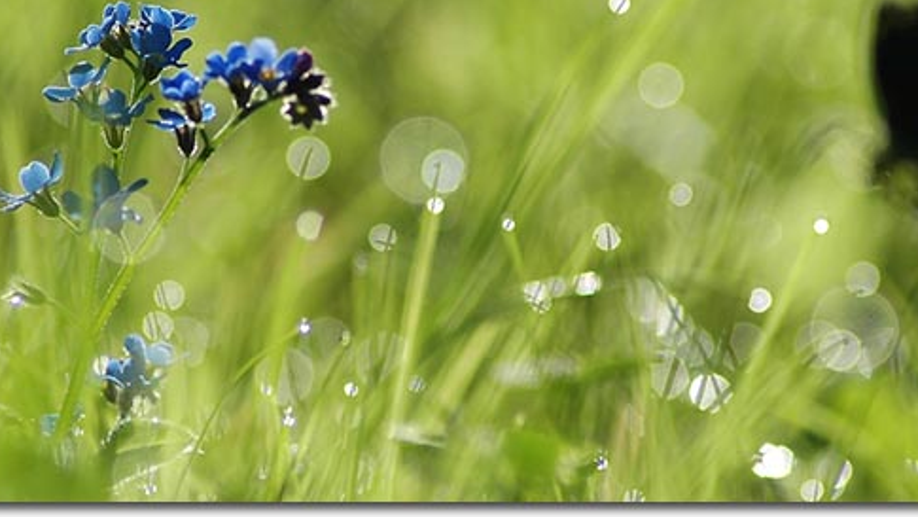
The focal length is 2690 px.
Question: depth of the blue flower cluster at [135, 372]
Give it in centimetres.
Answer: About 29.2 centimetres

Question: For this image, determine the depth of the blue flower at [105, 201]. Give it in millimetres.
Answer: About 284 millimetres

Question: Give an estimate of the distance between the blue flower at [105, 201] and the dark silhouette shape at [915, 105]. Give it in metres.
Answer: About 0.097 metres

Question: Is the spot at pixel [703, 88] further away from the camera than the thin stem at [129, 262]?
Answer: Yep

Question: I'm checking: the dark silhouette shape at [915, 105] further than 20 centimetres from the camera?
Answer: Yep

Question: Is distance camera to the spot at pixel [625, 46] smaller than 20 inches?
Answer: Yep

